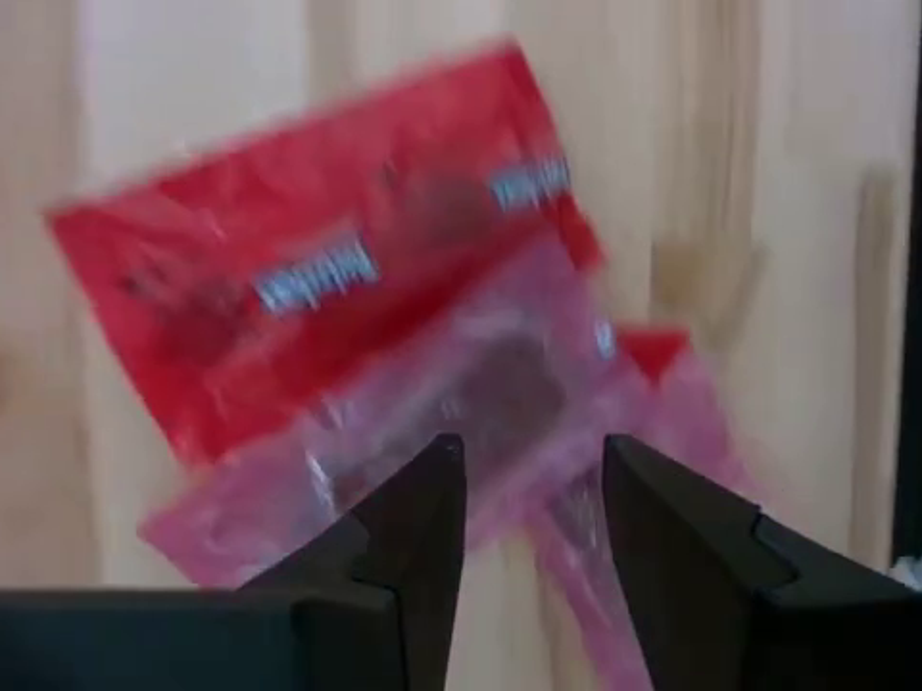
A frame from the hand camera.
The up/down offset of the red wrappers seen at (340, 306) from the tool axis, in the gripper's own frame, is 18 mm up.
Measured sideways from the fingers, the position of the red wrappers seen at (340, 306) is 41 mm left.
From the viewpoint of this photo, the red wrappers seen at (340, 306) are 138 mm away.
